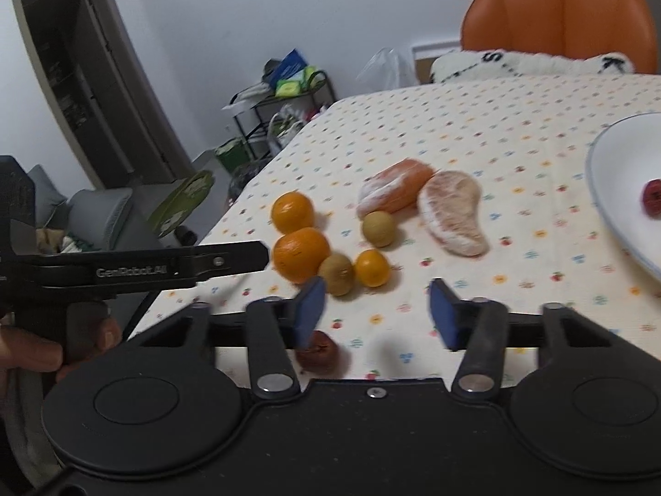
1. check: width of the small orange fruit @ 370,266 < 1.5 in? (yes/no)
Yes.
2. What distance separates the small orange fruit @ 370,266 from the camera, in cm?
About 22.0 cm.
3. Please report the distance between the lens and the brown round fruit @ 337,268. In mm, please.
About 221 mm.
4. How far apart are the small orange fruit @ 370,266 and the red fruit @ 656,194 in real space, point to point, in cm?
approx 20.6 cm
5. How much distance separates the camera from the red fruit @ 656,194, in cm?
I'd say 17.9 cm.
